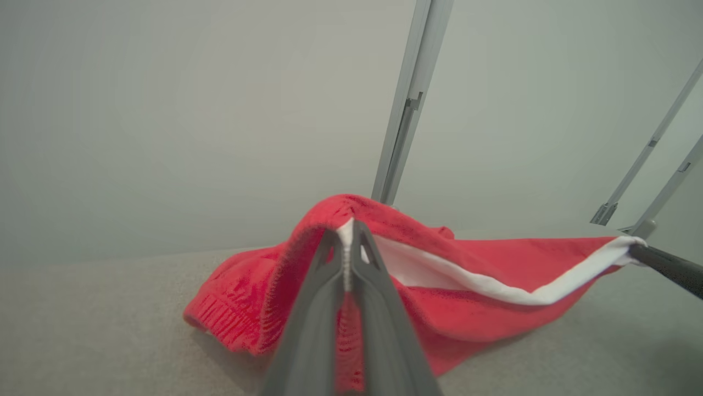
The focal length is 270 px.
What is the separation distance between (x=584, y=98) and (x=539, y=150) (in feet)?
0.55

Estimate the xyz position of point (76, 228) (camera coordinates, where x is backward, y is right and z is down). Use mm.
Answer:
(-423, -452, 31)

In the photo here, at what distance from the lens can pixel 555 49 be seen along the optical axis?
1.887 feet

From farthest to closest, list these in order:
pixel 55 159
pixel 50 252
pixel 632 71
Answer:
pixel 632 71 → pixel 50 252 → pixel 55 159

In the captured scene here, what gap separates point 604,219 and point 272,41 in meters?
1.32

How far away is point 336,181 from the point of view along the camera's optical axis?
22.13 inches

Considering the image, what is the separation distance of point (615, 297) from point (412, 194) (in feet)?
1.43

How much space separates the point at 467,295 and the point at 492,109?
1.921ft

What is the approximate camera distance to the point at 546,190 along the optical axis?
845 millimetres

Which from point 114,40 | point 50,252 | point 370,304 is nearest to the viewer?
point 370,304

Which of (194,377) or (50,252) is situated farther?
(50,252)

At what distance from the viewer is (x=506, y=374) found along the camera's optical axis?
0.600 feet

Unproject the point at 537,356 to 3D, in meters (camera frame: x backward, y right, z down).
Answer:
(-0.200, 0.142, 0.112)

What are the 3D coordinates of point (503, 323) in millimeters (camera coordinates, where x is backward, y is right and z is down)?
(-176, 101, 75)

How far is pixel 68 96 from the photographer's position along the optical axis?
13.31 inches

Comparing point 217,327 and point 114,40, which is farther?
point 114,40

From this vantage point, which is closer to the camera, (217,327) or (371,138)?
(217,327)

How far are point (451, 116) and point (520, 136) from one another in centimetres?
23.8

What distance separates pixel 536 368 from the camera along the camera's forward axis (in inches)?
7.50

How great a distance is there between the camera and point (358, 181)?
584 millimetres

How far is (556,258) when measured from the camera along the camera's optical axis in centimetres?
21.7

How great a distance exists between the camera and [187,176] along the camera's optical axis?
1.472ft

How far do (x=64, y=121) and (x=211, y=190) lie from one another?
21.2 cm
